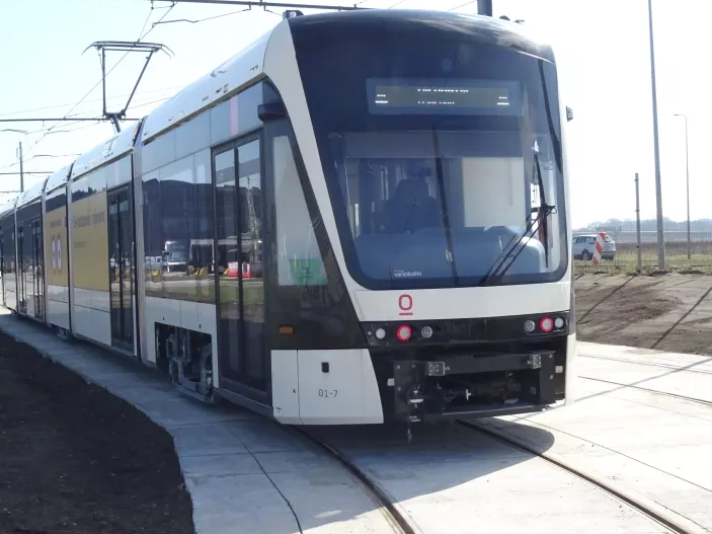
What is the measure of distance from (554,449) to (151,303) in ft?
20.5

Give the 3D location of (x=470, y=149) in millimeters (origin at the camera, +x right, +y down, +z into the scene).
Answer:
(924, -950, 8863)

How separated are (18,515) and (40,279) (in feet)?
58.4

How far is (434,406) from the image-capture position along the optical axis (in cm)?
855

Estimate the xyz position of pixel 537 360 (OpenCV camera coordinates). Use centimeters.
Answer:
(144, 74, 879)

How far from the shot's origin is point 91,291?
17.9 metres

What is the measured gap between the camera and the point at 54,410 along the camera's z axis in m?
12.2

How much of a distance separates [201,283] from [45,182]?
1277 centimetres

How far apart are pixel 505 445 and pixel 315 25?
3837 millimetres

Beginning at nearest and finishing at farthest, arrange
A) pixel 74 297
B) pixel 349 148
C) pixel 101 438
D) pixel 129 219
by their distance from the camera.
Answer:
pixel 349 148 < pixel 101 438 < pixel 129 219 < pixel 74 297

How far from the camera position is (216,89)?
1068 centimetres

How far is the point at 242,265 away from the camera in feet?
31.9

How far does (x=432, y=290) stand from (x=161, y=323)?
5.45 metres

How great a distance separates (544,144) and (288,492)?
11.7ft

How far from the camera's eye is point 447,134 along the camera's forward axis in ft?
28.9

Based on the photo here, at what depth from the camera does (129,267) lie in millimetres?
14724

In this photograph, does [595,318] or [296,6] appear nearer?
[296,6]

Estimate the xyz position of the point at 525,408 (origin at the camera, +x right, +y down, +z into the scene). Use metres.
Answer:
(1.34, 1.12, 8.79)

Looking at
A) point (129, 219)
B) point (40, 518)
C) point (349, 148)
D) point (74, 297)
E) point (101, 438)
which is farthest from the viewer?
point (74, 297)

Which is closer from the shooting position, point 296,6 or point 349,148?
point 349,148

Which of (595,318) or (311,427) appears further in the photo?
(595,318)

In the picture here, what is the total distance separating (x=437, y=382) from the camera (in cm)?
863

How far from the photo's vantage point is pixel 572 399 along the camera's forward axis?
9.15m
